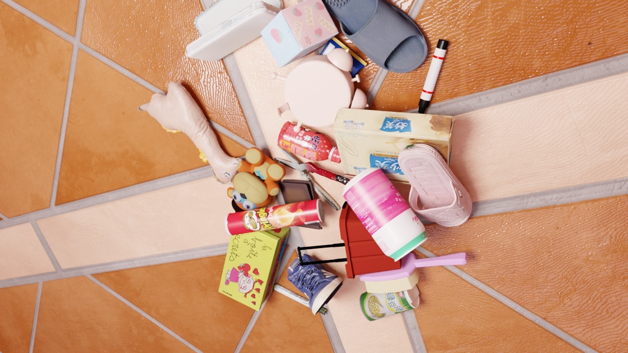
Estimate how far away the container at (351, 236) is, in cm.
95.1
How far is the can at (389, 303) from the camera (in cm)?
100.5
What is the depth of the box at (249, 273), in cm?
109.8
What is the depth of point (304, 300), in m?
1.12
